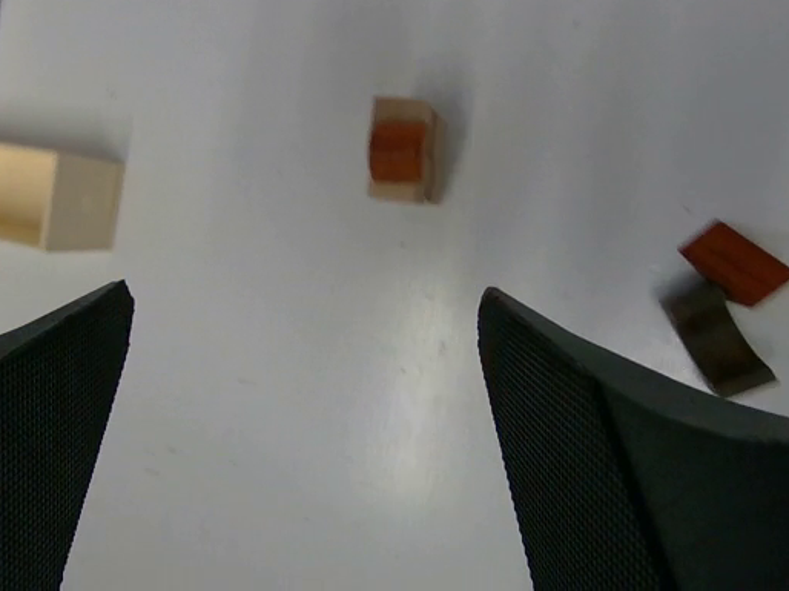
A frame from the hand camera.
How wide do my fingers need to spread to hold the reddish-brown block at (720, 254) (inches)?
Around 1.2 inches.
How long is the reddish-brown block at (720, 254) at its longest point (inches)?
Around 2.0 inches.
